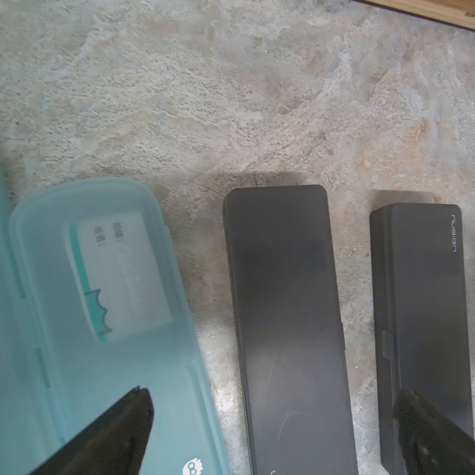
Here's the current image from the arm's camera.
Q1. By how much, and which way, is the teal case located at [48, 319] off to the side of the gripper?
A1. 11.6 cm left

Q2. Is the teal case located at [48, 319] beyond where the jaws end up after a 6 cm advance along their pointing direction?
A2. no

